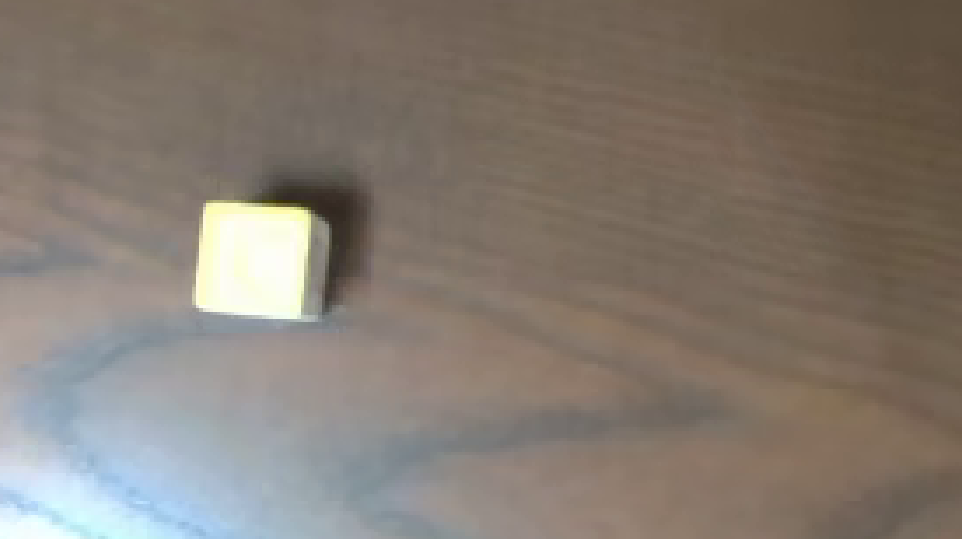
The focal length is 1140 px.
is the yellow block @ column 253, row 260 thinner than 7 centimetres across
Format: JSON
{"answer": true}

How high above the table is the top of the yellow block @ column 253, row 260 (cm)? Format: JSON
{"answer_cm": 3.1}

